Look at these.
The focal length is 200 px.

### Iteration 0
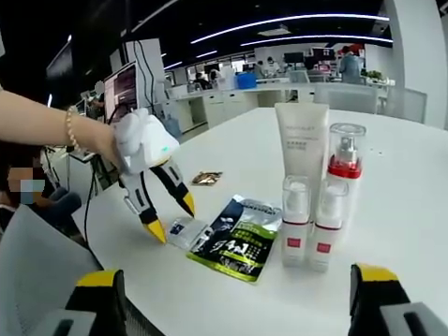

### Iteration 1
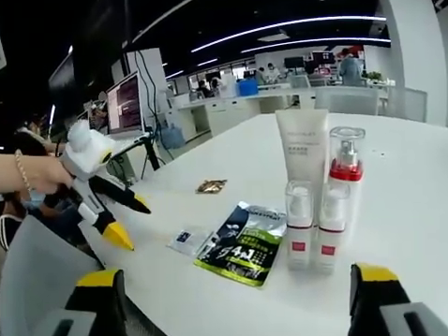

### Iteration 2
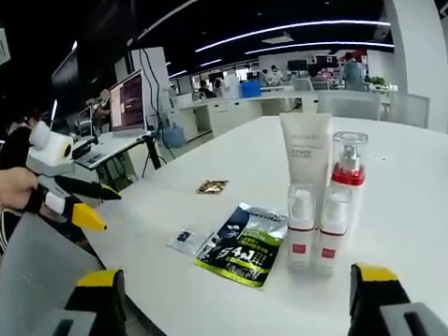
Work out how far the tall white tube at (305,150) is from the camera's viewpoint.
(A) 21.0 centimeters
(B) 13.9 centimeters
A
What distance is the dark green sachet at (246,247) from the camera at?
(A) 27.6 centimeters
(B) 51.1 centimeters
A
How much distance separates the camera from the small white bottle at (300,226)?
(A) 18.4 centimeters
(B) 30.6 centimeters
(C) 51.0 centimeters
A
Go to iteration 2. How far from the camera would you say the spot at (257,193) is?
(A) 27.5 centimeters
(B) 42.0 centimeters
B
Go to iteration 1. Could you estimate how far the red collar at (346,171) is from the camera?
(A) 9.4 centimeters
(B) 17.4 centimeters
B
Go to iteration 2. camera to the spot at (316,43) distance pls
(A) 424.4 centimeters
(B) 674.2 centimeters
A
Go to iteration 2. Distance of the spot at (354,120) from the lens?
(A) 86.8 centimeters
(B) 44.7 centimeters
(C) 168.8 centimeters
A
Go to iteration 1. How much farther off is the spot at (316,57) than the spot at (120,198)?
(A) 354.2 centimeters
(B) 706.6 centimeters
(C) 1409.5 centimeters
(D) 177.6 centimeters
A
